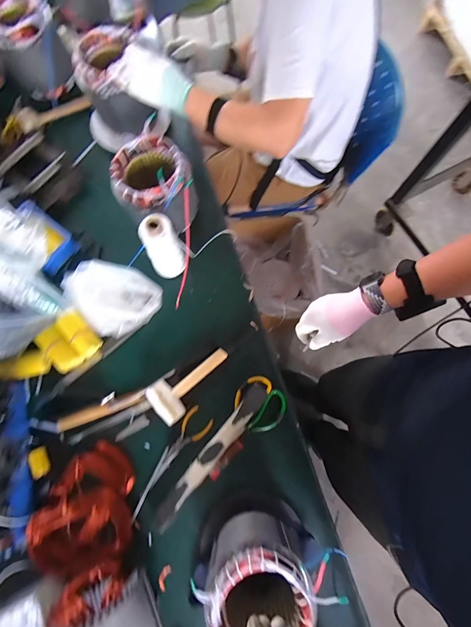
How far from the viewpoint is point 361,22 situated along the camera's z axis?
66.3 centimetres

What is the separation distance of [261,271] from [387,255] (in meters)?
0.826

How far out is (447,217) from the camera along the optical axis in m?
1.644

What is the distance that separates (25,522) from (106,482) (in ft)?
0.453

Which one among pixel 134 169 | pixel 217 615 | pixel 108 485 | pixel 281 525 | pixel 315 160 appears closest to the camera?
pixel 217 615

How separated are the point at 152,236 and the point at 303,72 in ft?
1.505

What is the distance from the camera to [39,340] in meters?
0.621

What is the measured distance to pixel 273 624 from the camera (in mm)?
292

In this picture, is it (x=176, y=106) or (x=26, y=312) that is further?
(x=176, y=106)

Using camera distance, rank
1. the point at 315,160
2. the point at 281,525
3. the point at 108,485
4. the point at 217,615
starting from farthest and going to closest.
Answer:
the point at 315,160
the point at 108,485
the point at 281,525
the point at 217,615

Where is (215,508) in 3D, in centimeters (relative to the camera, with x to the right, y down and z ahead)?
(-4.0, 38.7, 59.1)

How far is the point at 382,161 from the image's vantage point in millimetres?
1686

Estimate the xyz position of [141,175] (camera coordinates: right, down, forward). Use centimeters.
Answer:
(-20.1, -29.5, 63.8)

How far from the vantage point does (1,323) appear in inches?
18.98

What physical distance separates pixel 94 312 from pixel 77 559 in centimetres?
46.4

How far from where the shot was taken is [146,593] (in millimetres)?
487

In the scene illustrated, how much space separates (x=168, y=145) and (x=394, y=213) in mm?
1209

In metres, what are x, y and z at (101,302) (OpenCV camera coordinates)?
(-0.280, -0.023, 0.621)

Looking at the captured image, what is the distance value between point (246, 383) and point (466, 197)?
67.80 inches

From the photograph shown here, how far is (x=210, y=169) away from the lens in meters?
0.925

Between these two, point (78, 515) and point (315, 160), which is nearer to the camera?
point (78, 515)

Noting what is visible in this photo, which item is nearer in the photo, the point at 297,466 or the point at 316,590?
the point at 316,590

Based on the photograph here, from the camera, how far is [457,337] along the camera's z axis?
153.5 cm
